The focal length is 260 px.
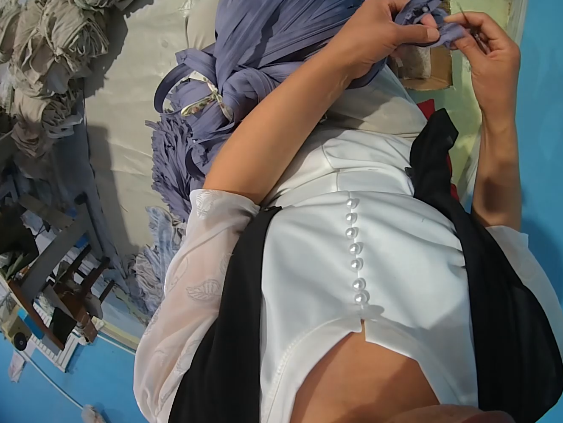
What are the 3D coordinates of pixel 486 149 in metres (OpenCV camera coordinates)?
(0.254, -0.078, 0.245)

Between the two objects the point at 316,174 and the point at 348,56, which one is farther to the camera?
the point at 316,174

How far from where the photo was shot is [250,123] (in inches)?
10.80

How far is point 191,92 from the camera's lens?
0.338 meters

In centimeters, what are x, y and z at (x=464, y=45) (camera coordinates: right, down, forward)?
(18.7, -17.9, 18.4)

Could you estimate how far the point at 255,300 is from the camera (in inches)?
7.64

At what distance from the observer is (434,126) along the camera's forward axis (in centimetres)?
34.4

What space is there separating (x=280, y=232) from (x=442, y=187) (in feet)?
0.779

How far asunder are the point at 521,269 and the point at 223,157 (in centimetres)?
37.3

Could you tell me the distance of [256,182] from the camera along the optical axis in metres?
0.301

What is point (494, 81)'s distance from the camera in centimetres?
16.9

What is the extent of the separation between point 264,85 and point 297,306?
0.797 feet

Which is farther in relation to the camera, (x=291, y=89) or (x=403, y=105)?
(x=403, y=105)

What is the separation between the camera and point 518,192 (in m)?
0.238

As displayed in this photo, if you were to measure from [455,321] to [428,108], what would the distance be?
0.436 metres

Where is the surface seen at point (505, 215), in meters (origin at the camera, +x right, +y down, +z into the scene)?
(0.302, 0.009, 0.258)

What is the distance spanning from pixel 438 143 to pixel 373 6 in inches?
8.97

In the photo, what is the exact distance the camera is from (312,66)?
0.772 feet

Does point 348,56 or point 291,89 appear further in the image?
point 291,89

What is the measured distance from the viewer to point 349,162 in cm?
29.8

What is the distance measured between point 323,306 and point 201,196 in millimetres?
183
